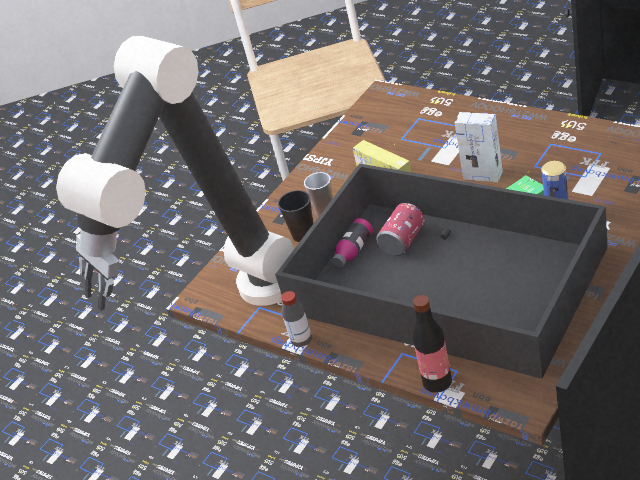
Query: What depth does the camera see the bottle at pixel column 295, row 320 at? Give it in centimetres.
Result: 233 centimetres
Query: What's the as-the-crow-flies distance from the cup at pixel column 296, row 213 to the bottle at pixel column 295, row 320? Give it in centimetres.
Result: 34 centimetres
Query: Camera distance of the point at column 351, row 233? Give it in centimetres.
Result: 255 centimetres
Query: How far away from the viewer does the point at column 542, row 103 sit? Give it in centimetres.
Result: 419 centimetres
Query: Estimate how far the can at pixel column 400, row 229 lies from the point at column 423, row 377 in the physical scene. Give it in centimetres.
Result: 42 centimetres
